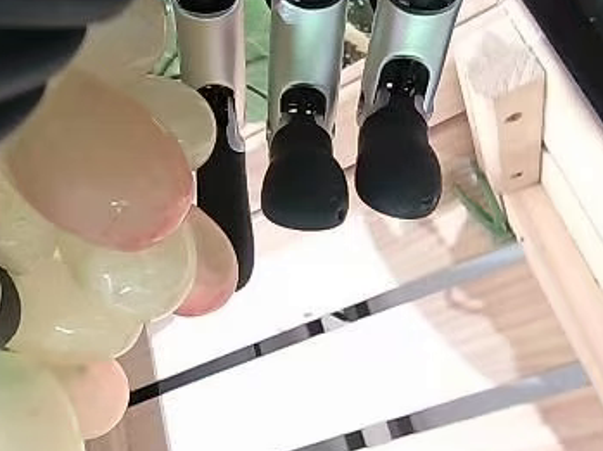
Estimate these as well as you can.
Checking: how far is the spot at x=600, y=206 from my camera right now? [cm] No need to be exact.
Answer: around 25 centimeters
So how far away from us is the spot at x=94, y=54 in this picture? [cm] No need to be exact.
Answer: around 9 centimeters
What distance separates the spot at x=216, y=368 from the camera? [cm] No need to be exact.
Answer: around 40 centimeters
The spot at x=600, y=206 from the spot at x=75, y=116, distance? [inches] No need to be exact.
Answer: around 9 inches
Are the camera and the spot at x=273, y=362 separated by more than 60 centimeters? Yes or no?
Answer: no
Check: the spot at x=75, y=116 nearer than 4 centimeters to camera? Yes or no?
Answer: no
